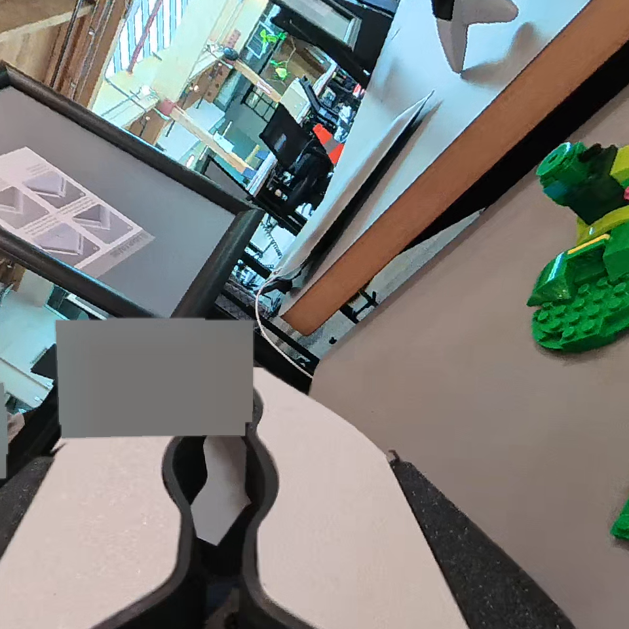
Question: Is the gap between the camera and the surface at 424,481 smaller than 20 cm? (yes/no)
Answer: yes

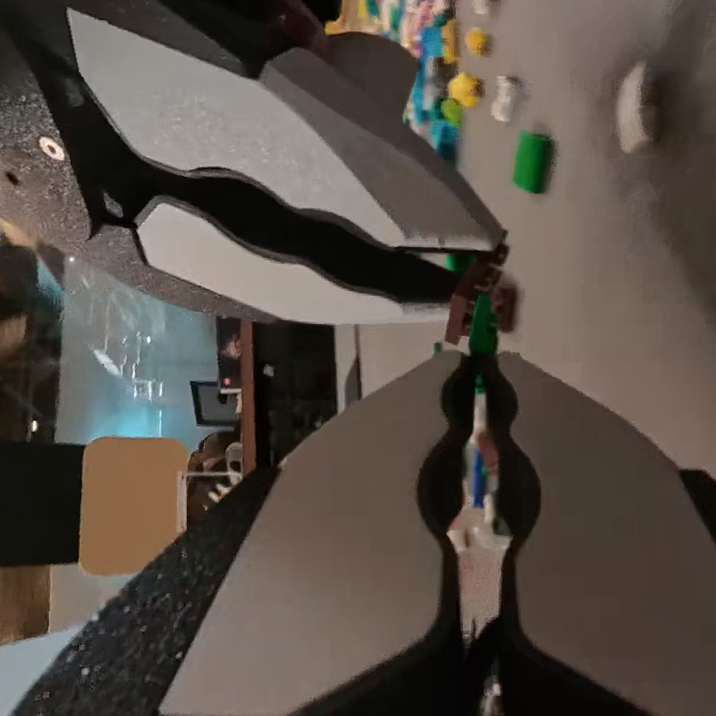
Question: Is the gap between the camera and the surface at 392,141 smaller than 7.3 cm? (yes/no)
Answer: no

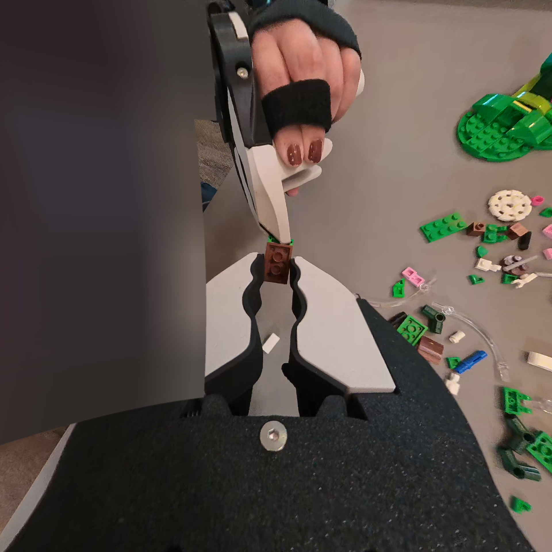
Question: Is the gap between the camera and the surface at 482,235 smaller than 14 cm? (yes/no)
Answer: no

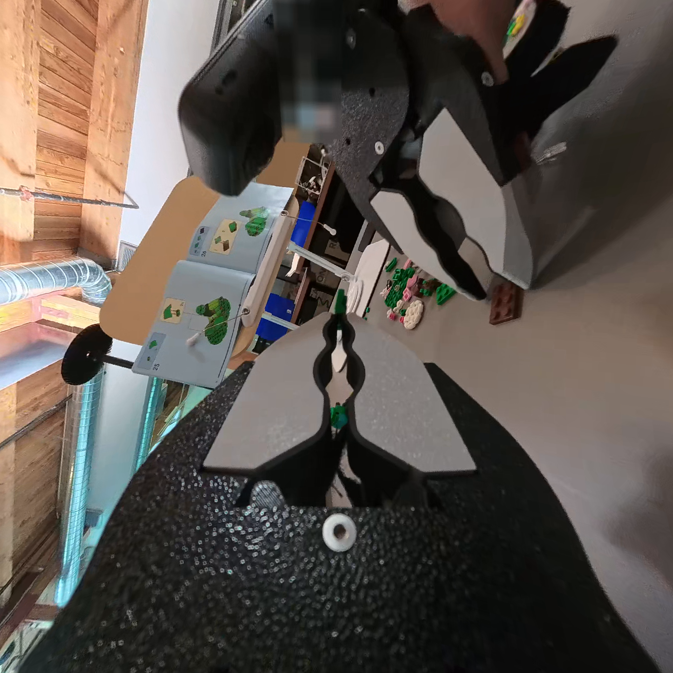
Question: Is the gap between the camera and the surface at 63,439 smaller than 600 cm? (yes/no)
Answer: yes

